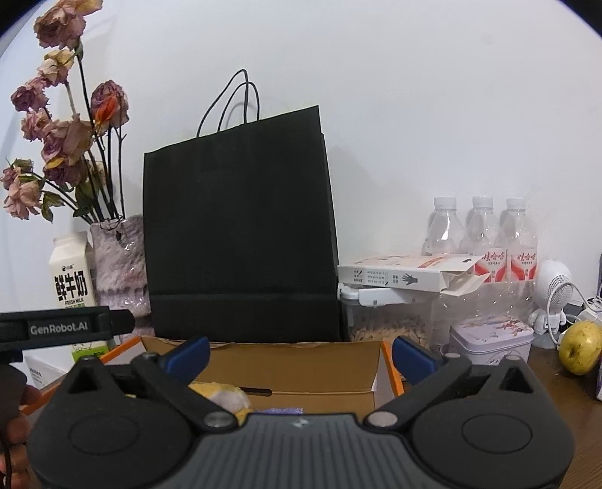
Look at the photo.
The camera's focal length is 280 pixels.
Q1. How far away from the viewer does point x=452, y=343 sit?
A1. 30.6 cm or so.

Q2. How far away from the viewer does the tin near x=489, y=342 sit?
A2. 25.5 cm or so.

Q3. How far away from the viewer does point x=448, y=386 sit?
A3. 6.7 cm or so.

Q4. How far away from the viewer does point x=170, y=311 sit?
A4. 33.8 cm or so.

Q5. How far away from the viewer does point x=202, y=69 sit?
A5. 37.8 cm or so.

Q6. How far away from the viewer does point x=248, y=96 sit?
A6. 37.8 cm or so.

